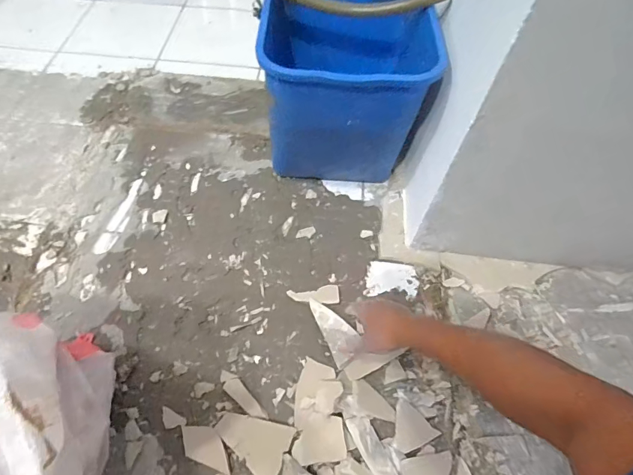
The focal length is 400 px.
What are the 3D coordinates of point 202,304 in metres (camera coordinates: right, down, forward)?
(-0.215, 0.126, 0.731)

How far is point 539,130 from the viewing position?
815 millimetres

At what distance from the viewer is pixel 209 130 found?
3.224ft

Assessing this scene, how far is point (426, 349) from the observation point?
50.8 centimetres

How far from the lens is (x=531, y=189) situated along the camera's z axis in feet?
2.87

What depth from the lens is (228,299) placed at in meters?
0.74

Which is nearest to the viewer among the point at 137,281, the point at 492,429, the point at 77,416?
the point at 77,416

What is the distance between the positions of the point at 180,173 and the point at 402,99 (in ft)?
1.66

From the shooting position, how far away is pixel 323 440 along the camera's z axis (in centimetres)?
60.7

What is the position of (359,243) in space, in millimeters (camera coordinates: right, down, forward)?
(85, 13, 830)

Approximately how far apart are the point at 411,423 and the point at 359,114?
1.735 feet

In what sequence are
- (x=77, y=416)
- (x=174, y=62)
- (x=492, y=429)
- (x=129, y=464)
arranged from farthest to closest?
(x=174, y=62)
(x=492, y=429)
(x=129, y=464)
(x=77, y=416)

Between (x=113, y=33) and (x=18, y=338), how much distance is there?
3.933 ft

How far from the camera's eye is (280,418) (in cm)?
63.2

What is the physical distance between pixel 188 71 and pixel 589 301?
1.10 m

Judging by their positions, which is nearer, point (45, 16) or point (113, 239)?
point (113, 239)

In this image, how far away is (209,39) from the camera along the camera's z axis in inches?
47.71

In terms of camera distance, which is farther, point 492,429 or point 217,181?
point 217,181

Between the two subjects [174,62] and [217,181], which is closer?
[217,181]

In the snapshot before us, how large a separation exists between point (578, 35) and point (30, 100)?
121.6 cm

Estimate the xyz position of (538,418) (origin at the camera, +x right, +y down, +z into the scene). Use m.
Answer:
(0.203, 0.167, 0.382)

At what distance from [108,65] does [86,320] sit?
771 mm

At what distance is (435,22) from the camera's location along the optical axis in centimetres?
72.0
